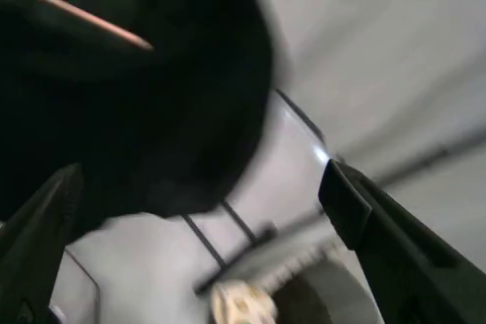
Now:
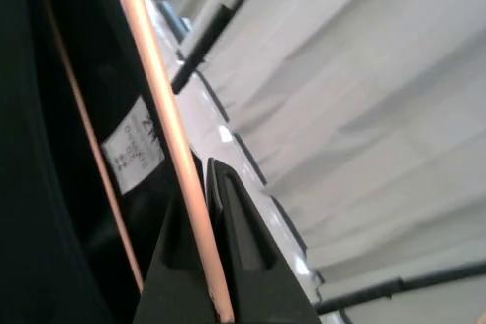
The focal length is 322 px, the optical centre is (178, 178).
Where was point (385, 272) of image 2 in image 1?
[410, 140]
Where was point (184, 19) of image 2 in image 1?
out of view
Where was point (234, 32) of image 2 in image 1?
out of view
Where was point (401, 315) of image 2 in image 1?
[430, 177]
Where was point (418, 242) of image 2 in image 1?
[443, 99]
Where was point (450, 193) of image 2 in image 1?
[478, 35]
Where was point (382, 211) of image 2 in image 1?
[400, 76]
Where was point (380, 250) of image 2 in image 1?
[402, 118]
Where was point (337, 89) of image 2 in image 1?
out of view
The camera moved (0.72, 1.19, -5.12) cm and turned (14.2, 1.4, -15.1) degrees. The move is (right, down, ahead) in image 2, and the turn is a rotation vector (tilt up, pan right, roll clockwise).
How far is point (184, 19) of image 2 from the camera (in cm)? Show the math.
In image 1: out of view, so can't triangulate
Depth ≈ 190.2 cm
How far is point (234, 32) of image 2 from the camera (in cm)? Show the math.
In image 1: out of view, so can't triangulate
Depth ≈ 166.2 cm
